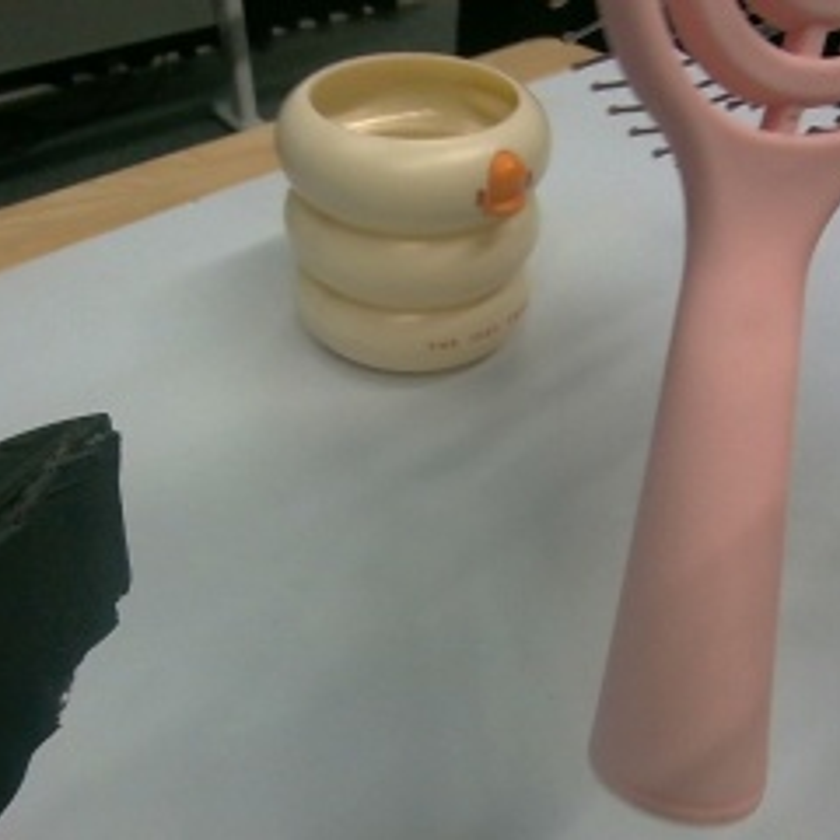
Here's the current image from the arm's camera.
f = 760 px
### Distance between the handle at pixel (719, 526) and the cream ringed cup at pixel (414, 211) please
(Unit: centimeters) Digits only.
17.3

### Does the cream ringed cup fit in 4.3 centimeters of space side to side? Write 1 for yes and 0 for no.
0

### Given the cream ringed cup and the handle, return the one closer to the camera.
handle

